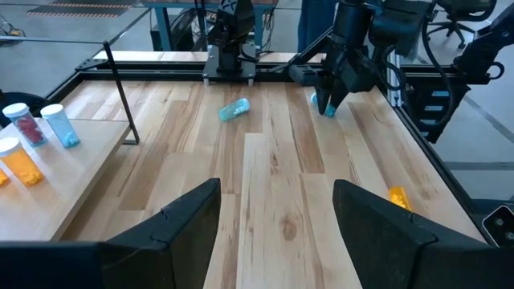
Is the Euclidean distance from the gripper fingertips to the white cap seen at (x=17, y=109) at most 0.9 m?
Yes
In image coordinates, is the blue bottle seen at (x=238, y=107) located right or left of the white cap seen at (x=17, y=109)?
right
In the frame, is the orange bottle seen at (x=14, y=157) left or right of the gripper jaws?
left
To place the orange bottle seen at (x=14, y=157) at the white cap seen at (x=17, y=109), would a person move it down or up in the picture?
up
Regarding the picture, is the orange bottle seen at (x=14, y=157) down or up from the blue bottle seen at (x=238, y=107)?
down
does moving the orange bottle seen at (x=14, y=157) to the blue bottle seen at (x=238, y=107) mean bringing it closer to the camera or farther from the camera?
farther
